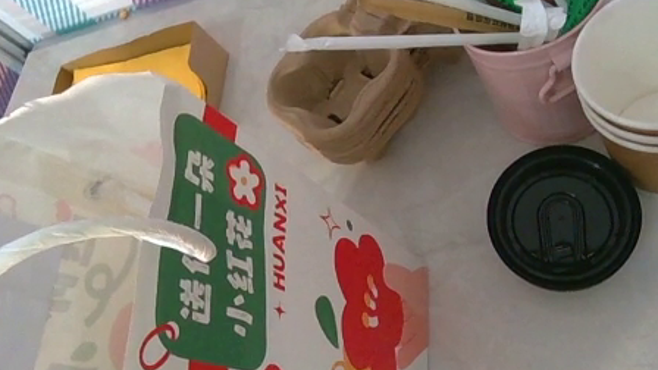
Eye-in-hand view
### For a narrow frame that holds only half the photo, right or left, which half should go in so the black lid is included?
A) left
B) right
B

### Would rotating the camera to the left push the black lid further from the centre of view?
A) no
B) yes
B

